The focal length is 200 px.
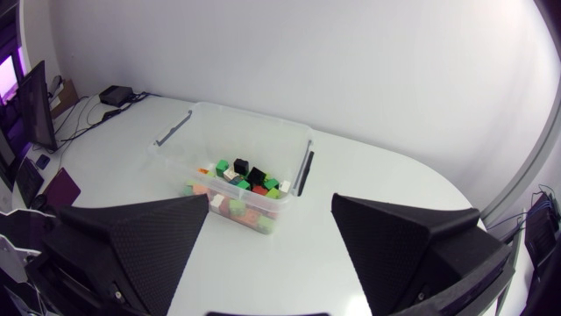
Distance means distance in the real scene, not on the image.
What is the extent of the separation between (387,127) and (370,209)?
0.632 metres

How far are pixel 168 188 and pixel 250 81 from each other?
1.402 ft

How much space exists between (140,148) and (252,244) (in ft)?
1.579

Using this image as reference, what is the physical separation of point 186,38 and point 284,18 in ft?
1.214

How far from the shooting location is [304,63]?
55.2 centimetres

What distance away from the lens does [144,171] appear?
49.7cm

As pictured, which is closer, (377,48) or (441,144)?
(377,48)

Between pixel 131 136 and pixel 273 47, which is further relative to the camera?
pixel 131 136

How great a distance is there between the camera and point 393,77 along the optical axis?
478mm

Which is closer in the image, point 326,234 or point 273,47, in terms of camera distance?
point 326,234

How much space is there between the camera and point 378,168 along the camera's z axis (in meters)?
0.549

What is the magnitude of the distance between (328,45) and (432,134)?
47.0cm

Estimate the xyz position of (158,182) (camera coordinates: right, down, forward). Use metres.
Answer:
(-0.311, 0.093, 0.474)

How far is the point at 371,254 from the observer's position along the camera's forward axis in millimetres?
63

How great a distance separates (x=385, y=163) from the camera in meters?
0.568

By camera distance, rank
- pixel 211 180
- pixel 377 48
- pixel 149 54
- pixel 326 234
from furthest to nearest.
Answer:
pixel 149 54 → pixel 377 48 → pixel 326 234 → pixel 211 180

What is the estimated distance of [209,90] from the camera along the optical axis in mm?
726

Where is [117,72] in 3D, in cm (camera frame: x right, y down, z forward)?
(-87.5, -42.7, 81.6)

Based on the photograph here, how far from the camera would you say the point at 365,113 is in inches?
23.12

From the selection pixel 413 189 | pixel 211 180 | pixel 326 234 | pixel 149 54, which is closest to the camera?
pixel 211 180

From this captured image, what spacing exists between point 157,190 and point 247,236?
0.887ft

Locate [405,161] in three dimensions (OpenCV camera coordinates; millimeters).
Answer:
(457, 48, 576)

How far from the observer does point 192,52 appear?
632mm
